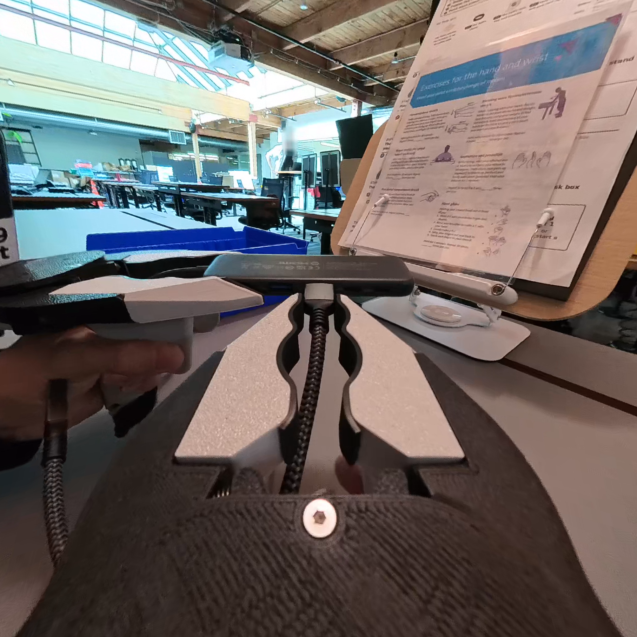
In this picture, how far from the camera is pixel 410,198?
15.0 in
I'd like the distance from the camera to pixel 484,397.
11.4 in
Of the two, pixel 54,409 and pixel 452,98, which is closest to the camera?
pixel 54,409
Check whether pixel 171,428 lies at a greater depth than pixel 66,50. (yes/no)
no
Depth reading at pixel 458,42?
15.5 in
